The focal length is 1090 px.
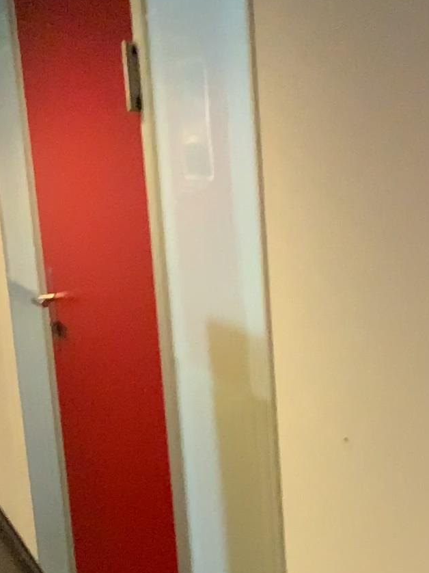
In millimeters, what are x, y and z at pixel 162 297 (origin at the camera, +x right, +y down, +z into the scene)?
(-98, 23, 2105)

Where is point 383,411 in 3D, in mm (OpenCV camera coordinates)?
(207, 152, 1322)

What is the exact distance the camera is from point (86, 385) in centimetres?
277

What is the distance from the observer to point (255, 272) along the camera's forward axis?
167cm

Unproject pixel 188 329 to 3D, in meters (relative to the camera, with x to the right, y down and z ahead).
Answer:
(-0.05, 0.08, 1.98)

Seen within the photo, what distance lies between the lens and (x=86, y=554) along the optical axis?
9.45 feet

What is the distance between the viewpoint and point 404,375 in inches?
49.8

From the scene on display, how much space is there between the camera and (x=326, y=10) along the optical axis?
1347 mm

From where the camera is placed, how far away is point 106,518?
8.79 ft

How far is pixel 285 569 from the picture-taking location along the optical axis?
5.53 feet

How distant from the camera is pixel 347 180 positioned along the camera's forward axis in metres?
1.34

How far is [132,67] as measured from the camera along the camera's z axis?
6.89 ft
